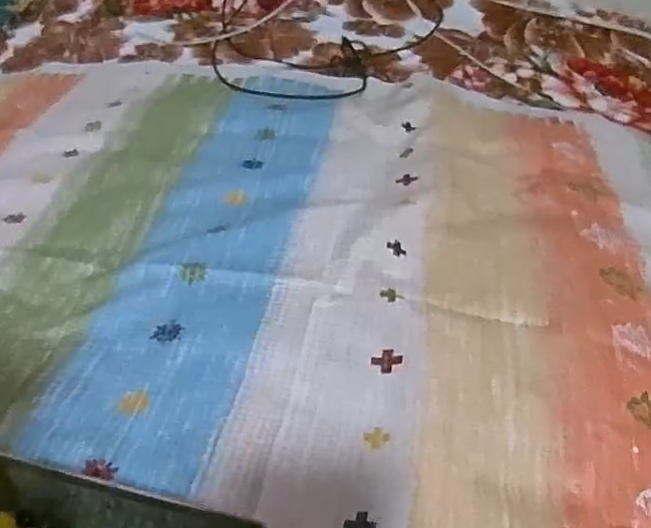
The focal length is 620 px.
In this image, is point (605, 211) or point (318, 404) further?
point (605, 211)

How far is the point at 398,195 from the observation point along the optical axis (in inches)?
21.08

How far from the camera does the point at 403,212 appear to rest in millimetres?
509

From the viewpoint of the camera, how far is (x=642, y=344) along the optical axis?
1.363ft

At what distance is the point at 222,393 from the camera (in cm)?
35.1

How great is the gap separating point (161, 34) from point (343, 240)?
0.56 meters

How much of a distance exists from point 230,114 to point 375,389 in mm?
403

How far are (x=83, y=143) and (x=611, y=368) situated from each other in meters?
0.53

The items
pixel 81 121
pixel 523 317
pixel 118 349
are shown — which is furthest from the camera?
pixel 81 121

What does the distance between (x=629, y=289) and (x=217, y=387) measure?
34.2 cm

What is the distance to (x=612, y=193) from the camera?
1.947 feet

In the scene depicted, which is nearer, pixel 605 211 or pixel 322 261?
pixel 322 261

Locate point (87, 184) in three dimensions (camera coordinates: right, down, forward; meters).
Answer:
(-0.213, -0.079, 0.538)

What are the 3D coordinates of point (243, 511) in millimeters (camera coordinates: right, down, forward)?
(-39, 123, 288)

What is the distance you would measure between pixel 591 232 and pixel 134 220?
398 mm

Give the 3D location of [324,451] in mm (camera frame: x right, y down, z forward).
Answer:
(1, 99, 320)

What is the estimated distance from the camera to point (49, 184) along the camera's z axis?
0.54m

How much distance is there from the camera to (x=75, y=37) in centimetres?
86.8

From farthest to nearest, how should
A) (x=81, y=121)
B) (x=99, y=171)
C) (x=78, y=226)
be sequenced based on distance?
(x=81, y=121) > (x=99, y=171) > (x=78, y=226)

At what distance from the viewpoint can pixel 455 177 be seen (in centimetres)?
57.1

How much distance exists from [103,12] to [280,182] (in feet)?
1.98

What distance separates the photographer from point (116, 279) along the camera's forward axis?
0.43 metres
